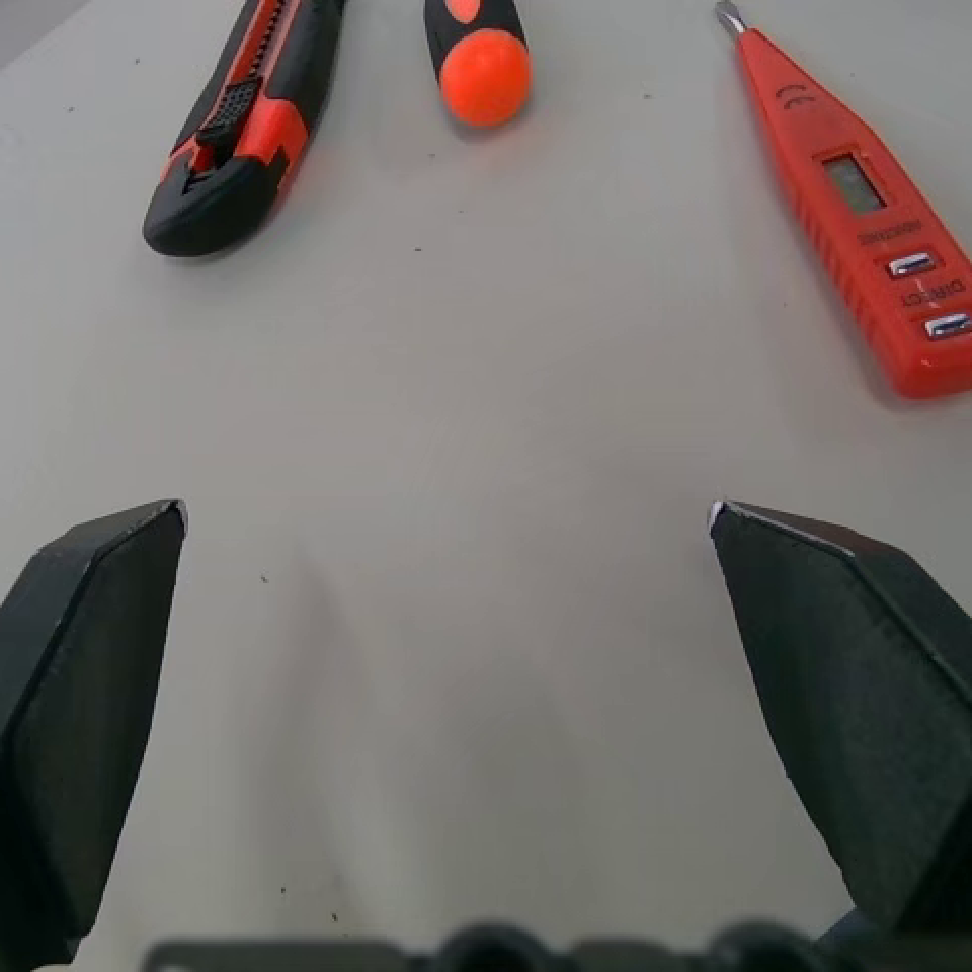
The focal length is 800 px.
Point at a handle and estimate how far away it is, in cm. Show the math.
Location: (474, 35)
Endpoints: (436, 68), (527, 50)
Size in pixels = √((527 - 436)² + (68 - 50)²) = 93 px
True size ≈ 2.2 cm
Distance from the camera = focal length · true size / size in pixels = 800 · 2.2 / 93 = 18.9 cm
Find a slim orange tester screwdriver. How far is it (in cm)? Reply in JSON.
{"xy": [942, 335], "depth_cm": 12.2}
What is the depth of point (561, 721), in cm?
11.9
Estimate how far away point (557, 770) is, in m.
0.116
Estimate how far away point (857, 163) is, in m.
0.143
